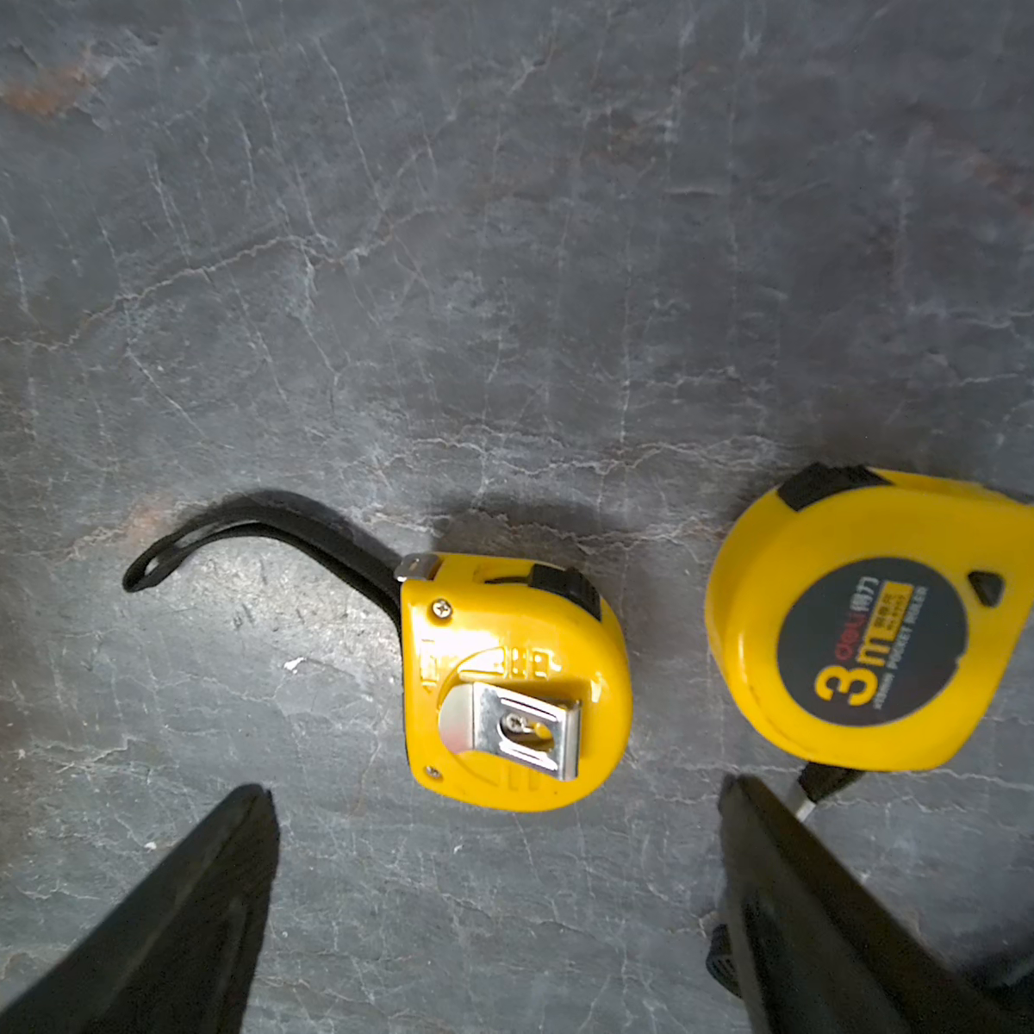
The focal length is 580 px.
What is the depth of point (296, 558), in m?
0.16
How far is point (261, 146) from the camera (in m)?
0.13
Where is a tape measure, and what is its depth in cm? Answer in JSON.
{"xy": [875, 572], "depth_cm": 11.1}
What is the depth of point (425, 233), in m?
0.13
